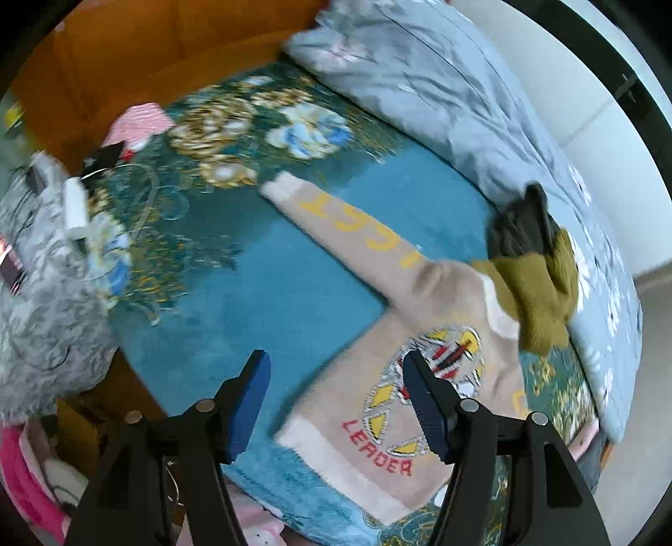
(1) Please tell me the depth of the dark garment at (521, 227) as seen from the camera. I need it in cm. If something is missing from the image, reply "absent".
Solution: 47.4 cm or so.
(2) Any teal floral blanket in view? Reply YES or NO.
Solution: YES
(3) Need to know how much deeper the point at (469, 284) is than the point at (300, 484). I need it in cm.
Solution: By about 9.5 cm.
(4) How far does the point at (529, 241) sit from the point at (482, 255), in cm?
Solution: Roughly 12.6 cm in a straight line.
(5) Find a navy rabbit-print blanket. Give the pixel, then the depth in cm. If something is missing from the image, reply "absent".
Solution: absent
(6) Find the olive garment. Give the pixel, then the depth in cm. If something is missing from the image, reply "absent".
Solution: (534, 294), 42.5 cm
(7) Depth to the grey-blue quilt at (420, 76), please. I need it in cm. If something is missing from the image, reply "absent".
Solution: It's 49.1 cm away.
